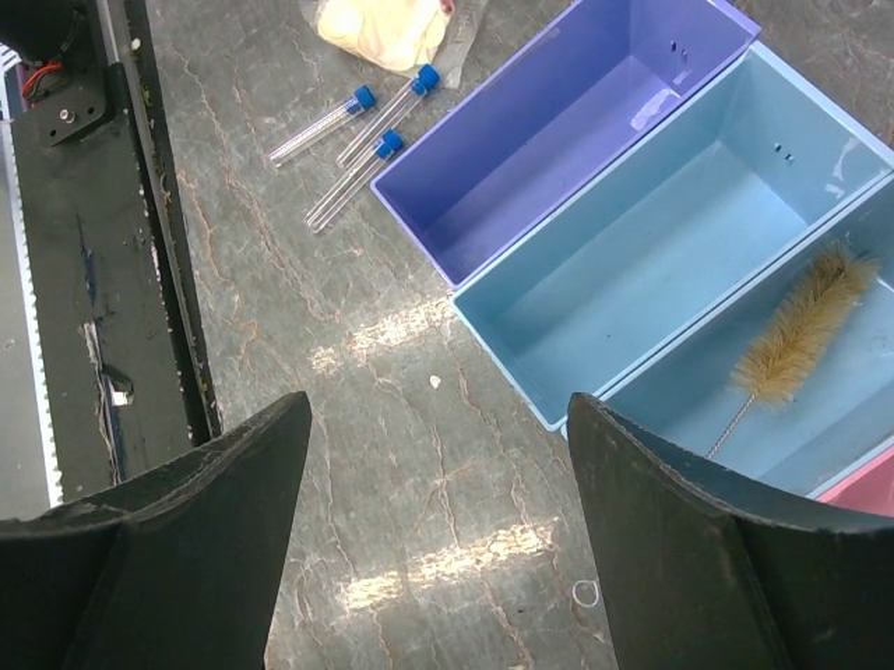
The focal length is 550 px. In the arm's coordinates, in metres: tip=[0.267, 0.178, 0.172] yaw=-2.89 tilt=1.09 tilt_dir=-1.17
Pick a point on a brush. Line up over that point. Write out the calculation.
Brush: at (803, 335)
Going straight down, the gripper lands at: (518, 431)
Gap right in the image ~ 0.131 m
Gap up in the image ~ 0.037 m
Image right, in the arm's axes = (cos(yaw), sin(yaw)) = (cos(-2.89), sin(-2.89)) = (-0.969, -0.249)
Image up, in the arm's axes = (-sin(yaw), cos(yaw)) = (0.249, -0.969)
Move = gap right * image right + gap up * image up = 0.131 * (-0.969, -0.249) + 0.037 * (0.249, -0.969) = (-0.118, -0.068) m
Target = tip + move = (0.267, 0.178) + (-0.118, -0.068) = (0.149, 0.110) m
Distance to move = sqrt((-0.118)**2 + (-0.068)**2) = 0.136 m
Lined up before the move (within 0.02 m)? 0.136 >= 0.02, so no
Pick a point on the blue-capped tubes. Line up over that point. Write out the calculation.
Blue-capped tubes: at (382, 123)
Going straight down, the gripper lands at: (518, 431)
Gap right in the image ~ -0.082 m
Gap up in the image ~ 0.201 m
Image right, in the arm's axes = (cos(yaw), sin(yaw)) = (cos(-2.89), sin(-2.89)) = (-0.969, -0.249)
Image up, in the arm's axes = (-sin(yaw), cos(yaw)) = (0.249, -0.969)
Move = gap right * image right + gap up * image up = -0.082 * (-0.969, -0.249) + 0.201 * (0.249, -0.969) = (0.130, -0.174) m
Target = tip + move = (0.267, 0.178) + (0.130, -0.174) = (0.397, 0.004) m
Distance to move = sqrt(0.130**2 + (-0.174)**2) = 0.217 m
Lined up before the move (within 0.02 m)? 0.217 >= 0.02, so no
